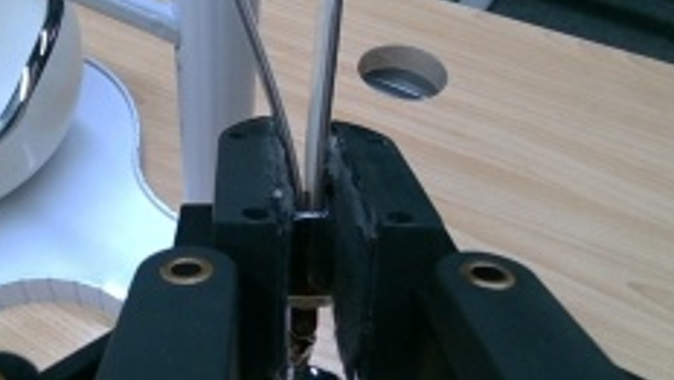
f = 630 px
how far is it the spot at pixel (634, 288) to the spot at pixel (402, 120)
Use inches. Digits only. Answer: 5.0
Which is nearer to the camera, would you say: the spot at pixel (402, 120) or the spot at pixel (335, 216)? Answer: spot at pixel (335, 216)
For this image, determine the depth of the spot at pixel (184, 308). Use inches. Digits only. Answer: 2.6
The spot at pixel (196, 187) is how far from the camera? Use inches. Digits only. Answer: 6.7
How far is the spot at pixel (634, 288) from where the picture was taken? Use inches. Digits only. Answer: 11.1
